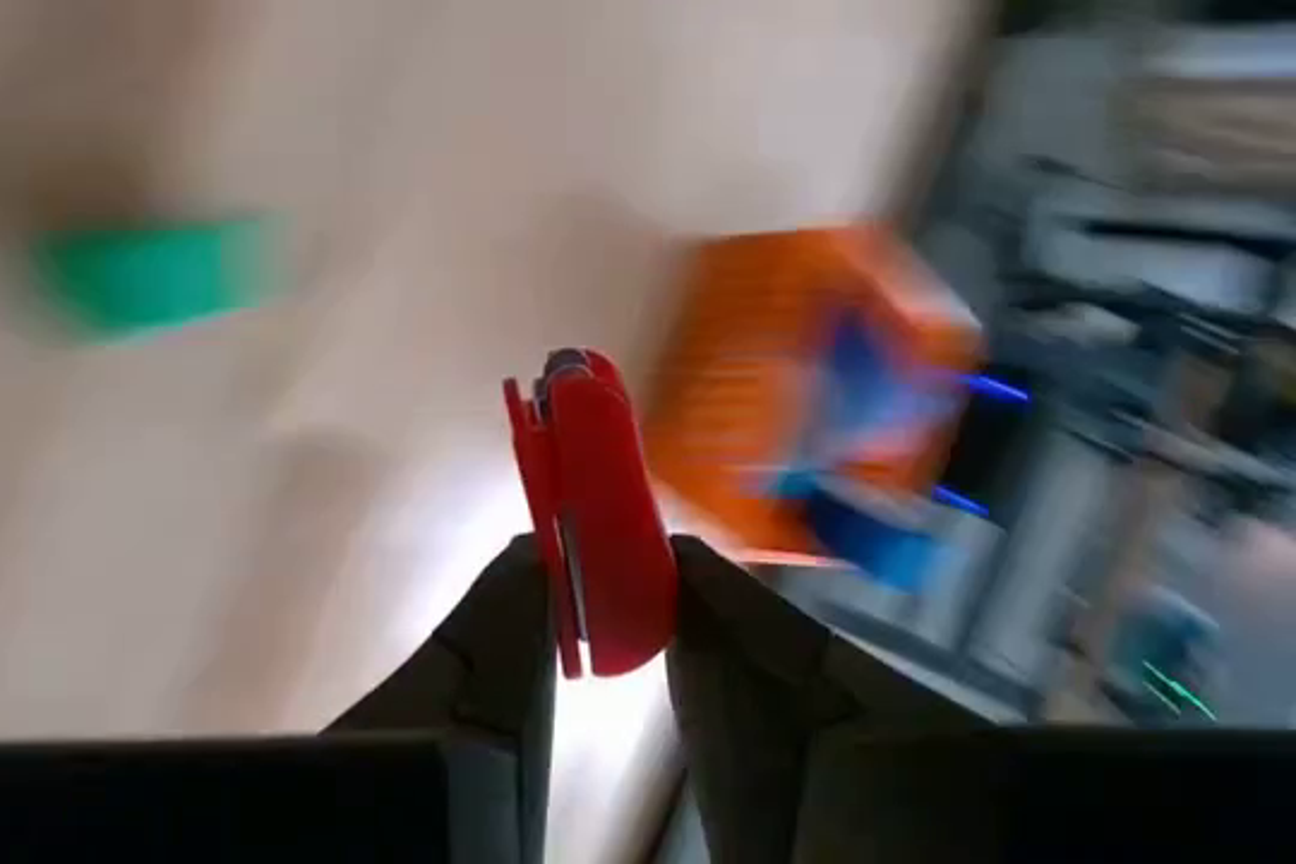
the green block at x=150, y=267 maximum length (centimetres) = 4.4
spatial distance the small red stapler at x=594, y=510 to the blurred orange bin at x=822, y=418 (centimetres) = 19.8
